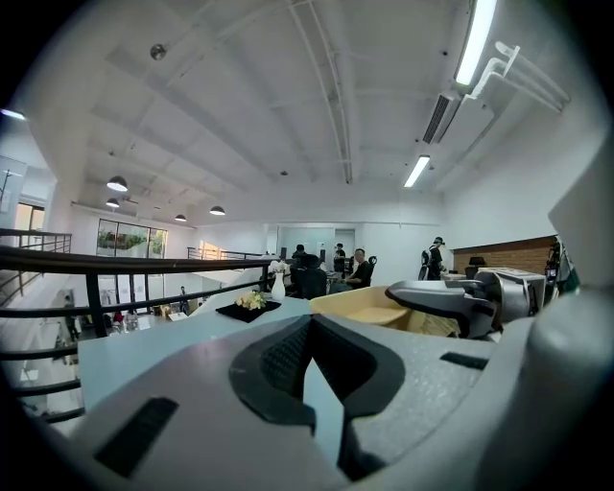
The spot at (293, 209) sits 4.89 meters from the camera.
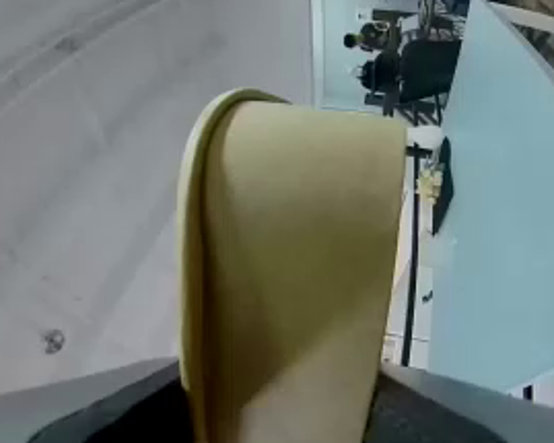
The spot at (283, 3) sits 3.99 meters from the camera.
